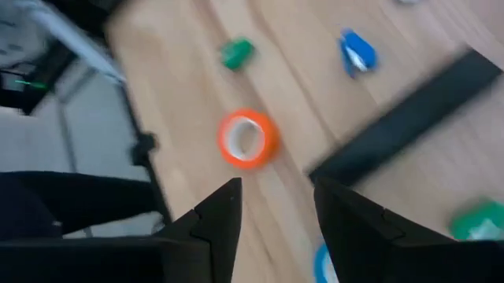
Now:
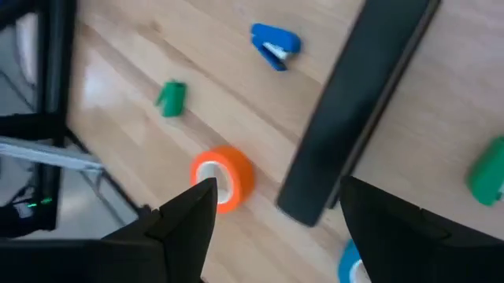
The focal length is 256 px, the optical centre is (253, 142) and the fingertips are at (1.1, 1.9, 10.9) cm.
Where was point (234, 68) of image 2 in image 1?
[308, 57]
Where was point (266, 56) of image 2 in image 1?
[344, 59]
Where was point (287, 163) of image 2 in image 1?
[313, 155]
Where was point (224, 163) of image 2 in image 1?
[261, 127]
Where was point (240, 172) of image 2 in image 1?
[270, 141]
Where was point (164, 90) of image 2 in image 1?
[234, 43]
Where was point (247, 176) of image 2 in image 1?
[273, 148]
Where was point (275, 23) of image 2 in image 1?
[362, 38]
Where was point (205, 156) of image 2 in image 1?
[246, 113]
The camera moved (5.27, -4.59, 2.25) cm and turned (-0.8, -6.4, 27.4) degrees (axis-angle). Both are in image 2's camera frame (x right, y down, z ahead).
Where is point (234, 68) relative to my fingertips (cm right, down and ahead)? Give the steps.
Match in image 1: (308, 57)
Lens distortion: small
Without the rotation = (308, 57) rotated by (0.8, 6.4, -27.4) degrees = (290, 28)
Disparity in x = 290 − 234 = 56 px
Pixels from centre = 290 − 253 = 37 px
Depth = (focal length × move right − pixels from centre × move ahead) / disparity = (256 × 5.27 − 37 × 2.25) / 56 = (1349.12 − 83.25) / 56 = 1265.87 / 56 = 22.6 cm
Right of the camera = (x − centre x) × depth / focal length = (234 − 253) × 22.6 / 256 = -1.7 cm
Down from the camera = (y − centre y) × depth / focal length = (68 − 142) × 22.6 / 256 = -6.5 cm
From the fingertips = (right, down, depth) − fingertips = (-1.7, -6.5, 22.6) − (1.1, 1.9, 10.9) = (-2.8, -8.4, 11.7) cm
Between the fingers? no
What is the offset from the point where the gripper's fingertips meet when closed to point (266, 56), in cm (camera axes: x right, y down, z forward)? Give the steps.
Match in image 1: (344, 59)
Lens distortion: small
Without the rotation = (344, 59) rotated by (0.8, 6.4, -27.4) degrees = (325, 11)
Disparity in x = 325 − 266 = 59 px
Pixels from centre = 325 − 253 = 72 px
Depth = (focal length × move right − pixels from centre × move ahead) / disparity = (256 × 5.27 − 72 × 2.25) / 59 = (1349.12 − 162) / 59 = 1187.12 / 59 = 20.1 cm
Right of the camera = (x − centre x) × depth / focal length = (266 − 253) × 20.1 / 256 = 1.0 cm
Down from the camera = (y − centre y) × depth / focal length = (56 − 142) × 20.1 / 256 = -6.8 cm
From the fingertips = (right, down, depth) − fingertips = (1.0, -6.8, 20.1) − (1.1, 1.9, 10.9) = (-0.1, -8.7, 9.2) cm
Between the fingers? no
